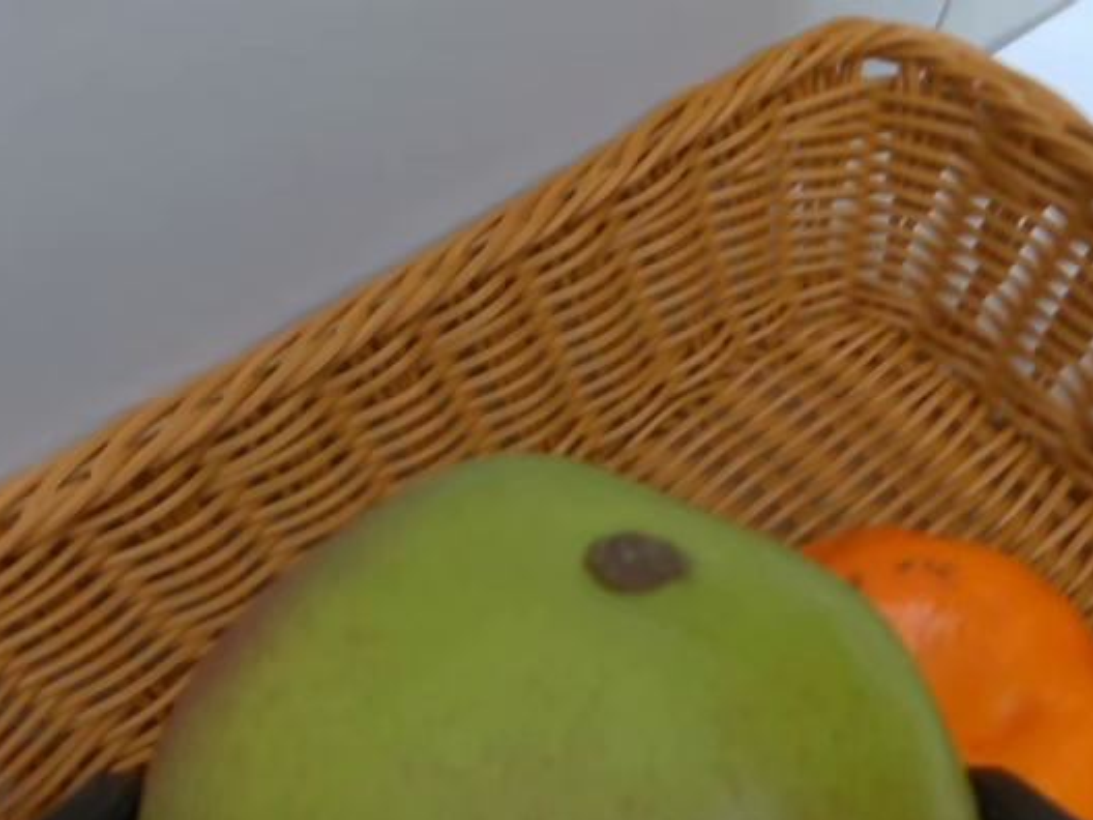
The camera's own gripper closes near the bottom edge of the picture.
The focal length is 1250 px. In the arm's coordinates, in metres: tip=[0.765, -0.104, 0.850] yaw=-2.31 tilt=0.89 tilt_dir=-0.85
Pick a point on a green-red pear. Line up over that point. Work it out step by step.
Green-red pear: pixel (557, 769)
Spot straight below the gripper: (554, 811)
Error right in the image ~ -0.006 m
Error up in the image ~ -0.007 m (measured parallel to the ground, though from here the point appears above the landing spot)
Image right, in the arm's axes = (cos(yaw), sin(yaw)) = (cos(-2.31), sin(-2.31)) = (-0.674, -0.739)
Image up, in the arm's axes = (-sin(yaw), cos(yaw)) = (0.739, -0.674)
Move = error right * image right + error up * image up = -0.006 * (-0.674, -0.739) + (-0.007) * (0.739, -0.674) = (-0.001, 0.009) m
Target = tip + move = (0.765, -0.104) + (-0.001, 0.009) = (0.764, -0.095) m
Distance to move = sqrt((-0.001)**2 + 0.009**2) = 0.009 m
Lined up already (within 0.02 m)? 0.009 < 0.02, so yes
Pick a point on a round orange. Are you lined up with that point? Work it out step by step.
Round orange: pixel (992, 653)
Spot straight below the gripper: (554, 811)
Error right in the image ~ 0.078 m
Error up in the image ~ 0.040 m
Image right, in the arm's axes = (cos(yaw), sin(yaw)) = (cos(-2.31), sin(-2.31)) = (-0.674, -0.739)
Image up, in the arm's axes = (-sin(yaw), cos(yaw)) = (0.739, -0.674)
Move = error right * image right + error up * image up = 0.078 * (-0.674, -0.739) + 0.040 * (0.739, -0.674) = (-0.023, -0.085) m
Target = tip + move = (0.765, -0.104) + (-0.023, -0.085) = (0.742, -0.189) m
Distance to move = sqrt((-0.023)**2 + (-0.085)**2) = 0.088 m
Lined up (within 0.02 m)? 0.088 >= 0.02, so no
